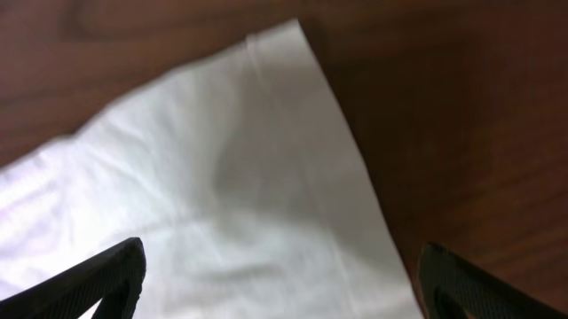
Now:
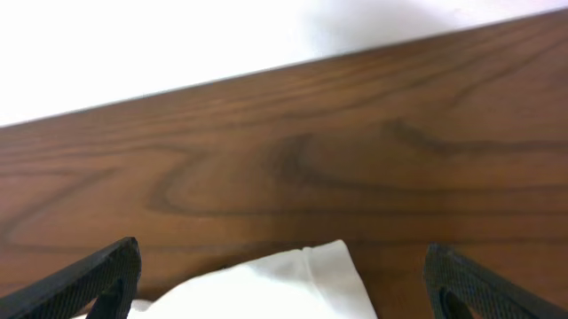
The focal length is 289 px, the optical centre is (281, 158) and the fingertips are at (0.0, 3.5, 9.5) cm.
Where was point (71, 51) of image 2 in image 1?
out of view
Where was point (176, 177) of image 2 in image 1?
out of view
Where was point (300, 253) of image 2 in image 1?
[244, 51]
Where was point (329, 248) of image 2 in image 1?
[282, 41]
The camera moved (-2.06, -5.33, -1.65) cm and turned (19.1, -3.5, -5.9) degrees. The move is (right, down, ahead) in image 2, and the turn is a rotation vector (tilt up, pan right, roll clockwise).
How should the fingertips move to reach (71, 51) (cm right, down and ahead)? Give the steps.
Same point in image 1: out of view, so can't triangulate
Depth by eye ≈ 19.0 cm
Right of the camera ≈ -14.0 cm
Down from the camera ≈ -7.1 cm
Offset = (right, down, depth) - fingertips = (-14.0, -7.1, 19.0) - (0.0, 3.5, 9.5) = (-14.0, -10.6, 9.5) cm
Between the fingers? no
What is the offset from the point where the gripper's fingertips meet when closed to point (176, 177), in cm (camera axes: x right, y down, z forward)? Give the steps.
Same point in image 1: out of view, so can't triangulate
Depth by eye ≈ 20.3 cm
Right of the camera = (x - centre x) * depth / focal length = (176 - 281) * 20.3 / 289 = -7.4 cm
Down from the camera = (y - centre y) * depth / focal length = (177 - 158) * 20.3 / 289 = 1.3 cm
Offset = (right, down, depth) - fingertips = (-7.4, 1.3, 20.3) - (0.0, 3.5, 9.5) = (-7.4, -2.2, 10.8) cm
Between the fingers? no
